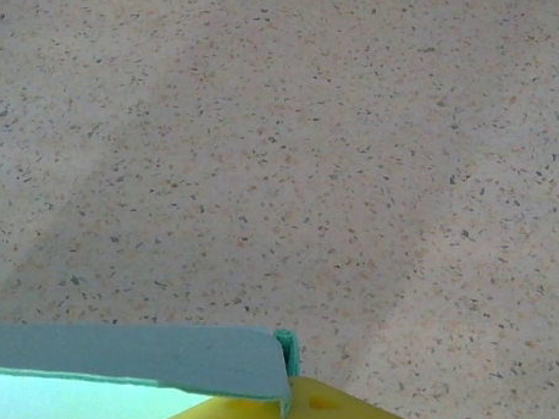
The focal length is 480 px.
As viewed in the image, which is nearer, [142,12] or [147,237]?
[147,237]

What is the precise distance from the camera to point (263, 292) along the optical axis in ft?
0.723

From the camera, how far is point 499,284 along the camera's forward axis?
224mm

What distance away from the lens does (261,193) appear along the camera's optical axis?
0.811 feet

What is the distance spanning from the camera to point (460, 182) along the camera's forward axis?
0.252m

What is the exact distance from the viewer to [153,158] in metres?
0.257

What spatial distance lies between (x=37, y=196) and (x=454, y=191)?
216 mm

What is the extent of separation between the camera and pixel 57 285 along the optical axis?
0.724ft

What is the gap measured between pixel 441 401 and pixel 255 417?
0.151 meters

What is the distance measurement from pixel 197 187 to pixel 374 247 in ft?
0.312

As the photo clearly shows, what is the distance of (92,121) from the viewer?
26.9cm

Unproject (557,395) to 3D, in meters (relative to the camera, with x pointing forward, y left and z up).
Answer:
(0.199, -0.118, -0.079)

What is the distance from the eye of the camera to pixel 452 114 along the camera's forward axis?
276 mm

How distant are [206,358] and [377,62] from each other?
0.244 metres

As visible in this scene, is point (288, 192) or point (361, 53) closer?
point (288, 192)

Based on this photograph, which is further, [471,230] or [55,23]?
[55,23]

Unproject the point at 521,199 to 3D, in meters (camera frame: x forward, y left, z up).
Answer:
(0.247, -0.126, 0.005)

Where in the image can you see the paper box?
(68, 357)
